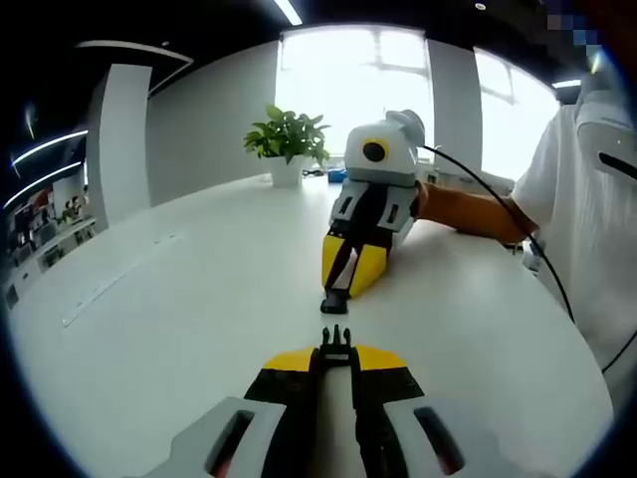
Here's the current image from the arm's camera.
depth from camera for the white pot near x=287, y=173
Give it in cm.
80
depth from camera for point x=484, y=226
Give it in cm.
30
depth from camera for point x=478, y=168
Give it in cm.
176
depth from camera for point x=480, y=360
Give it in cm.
11
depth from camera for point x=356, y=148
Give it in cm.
20
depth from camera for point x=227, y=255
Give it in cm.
26
